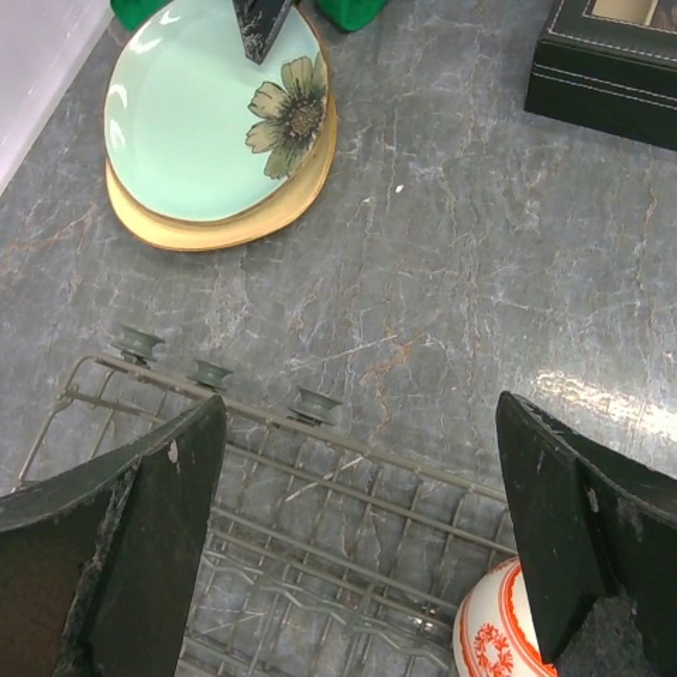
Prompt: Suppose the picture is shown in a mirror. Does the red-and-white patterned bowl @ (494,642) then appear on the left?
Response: yes

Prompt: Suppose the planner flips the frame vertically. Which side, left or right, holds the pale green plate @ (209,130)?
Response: left

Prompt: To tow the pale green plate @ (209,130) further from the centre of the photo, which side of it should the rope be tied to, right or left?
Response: left

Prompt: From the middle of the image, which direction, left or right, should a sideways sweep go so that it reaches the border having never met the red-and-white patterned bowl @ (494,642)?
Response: left

